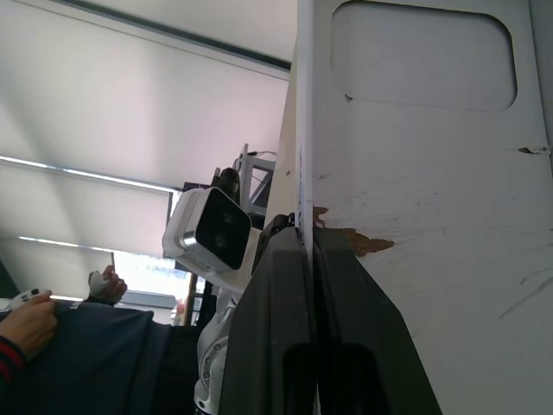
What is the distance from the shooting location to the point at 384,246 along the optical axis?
108 millimetres

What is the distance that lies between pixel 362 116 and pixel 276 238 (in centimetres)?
5.7

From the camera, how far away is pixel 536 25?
0.428 feet

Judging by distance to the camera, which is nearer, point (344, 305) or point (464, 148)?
point (344, 305)

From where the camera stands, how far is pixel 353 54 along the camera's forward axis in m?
0.122

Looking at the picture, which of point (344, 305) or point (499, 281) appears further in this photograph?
point (499, 281)

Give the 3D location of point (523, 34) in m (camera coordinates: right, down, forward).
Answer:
(0.098, -0.068, 0.131)

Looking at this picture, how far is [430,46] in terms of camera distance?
0.125 meters

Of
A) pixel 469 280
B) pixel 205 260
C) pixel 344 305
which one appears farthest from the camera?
pixel 205 260

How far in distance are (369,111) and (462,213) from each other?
46 mm

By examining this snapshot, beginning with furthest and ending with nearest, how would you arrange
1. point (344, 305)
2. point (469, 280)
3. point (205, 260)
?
point (205, 260), point (469, 280), point (344, 305)

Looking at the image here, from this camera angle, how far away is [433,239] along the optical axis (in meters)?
0.110

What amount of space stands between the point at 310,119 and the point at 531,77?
0.102 metres

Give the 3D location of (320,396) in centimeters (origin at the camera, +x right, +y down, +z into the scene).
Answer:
(0.9, 3.5, 6.3)

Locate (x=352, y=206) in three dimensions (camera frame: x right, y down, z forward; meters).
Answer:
(0.026, 0.000, 0.110)

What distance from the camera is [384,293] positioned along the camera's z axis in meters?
0.068

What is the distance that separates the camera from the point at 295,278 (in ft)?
0.225

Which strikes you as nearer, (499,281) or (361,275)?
(361,275)

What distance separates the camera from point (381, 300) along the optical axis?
2.61 inches

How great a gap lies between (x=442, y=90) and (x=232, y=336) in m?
0.113

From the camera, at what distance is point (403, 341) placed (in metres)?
0.061

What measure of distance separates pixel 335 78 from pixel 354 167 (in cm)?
3.3
